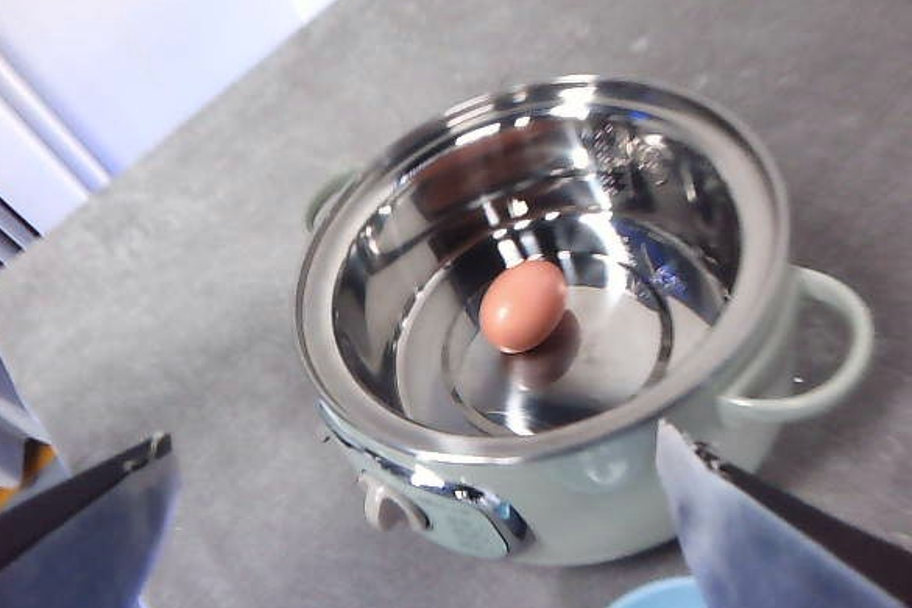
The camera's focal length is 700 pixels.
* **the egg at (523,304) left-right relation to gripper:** Right
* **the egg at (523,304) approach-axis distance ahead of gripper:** 9.3 in
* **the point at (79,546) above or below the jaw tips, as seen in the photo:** Below
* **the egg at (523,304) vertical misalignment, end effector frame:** 2.2 in down
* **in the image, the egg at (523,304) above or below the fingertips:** Above
